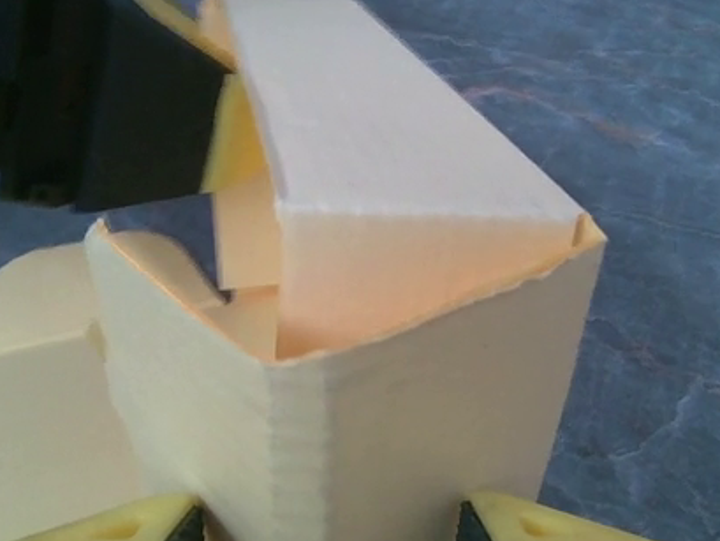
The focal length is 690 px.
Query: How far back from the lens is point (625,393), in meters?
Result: 0.229 m
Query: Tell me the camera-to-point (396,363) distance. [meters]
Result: 0.074 m
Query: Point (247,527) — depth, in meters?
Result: 0.082 m
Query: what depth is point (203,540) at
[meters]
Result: 0.092 m
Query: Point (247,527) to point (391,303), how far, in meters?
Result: 0.032 m
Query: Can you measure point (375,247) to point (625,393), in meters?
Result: 0.174 m
